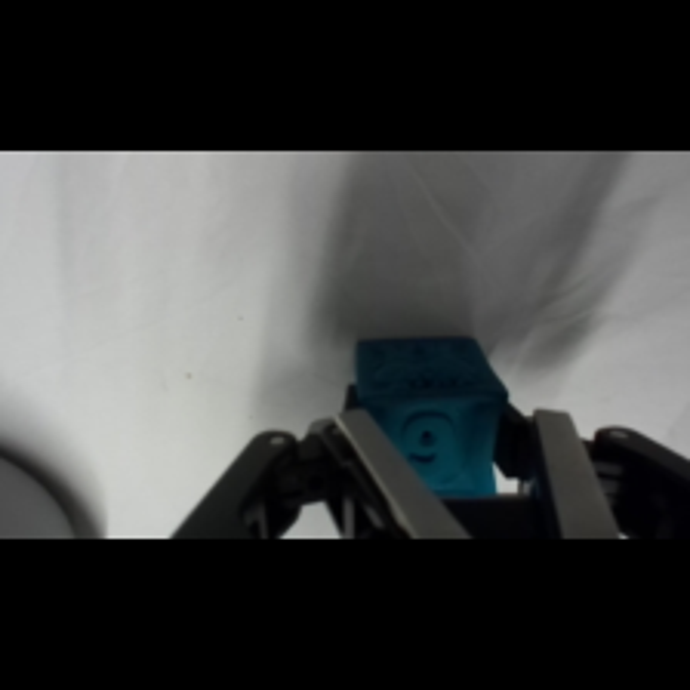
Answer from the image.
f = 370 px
Input: Is there a blue cube in this image?
Output: Yes.
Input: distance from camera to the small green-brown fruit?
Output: I don't see any small green-brown fruit in this image.
